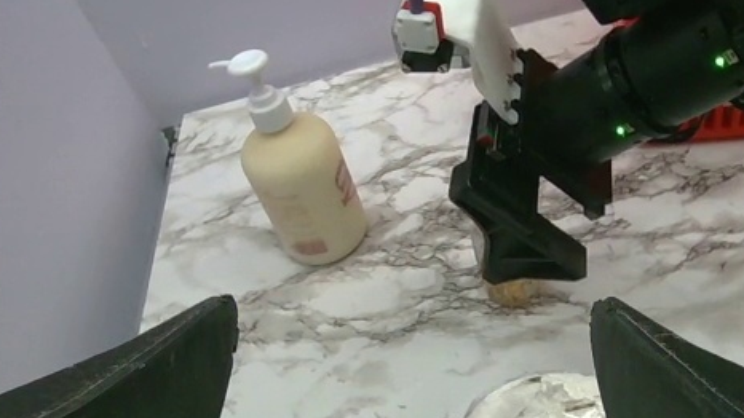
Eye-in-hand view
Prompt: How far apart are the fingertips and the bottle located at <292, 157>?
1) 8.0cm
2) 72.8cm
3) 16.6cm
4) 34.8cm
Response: 4) 34.8cm

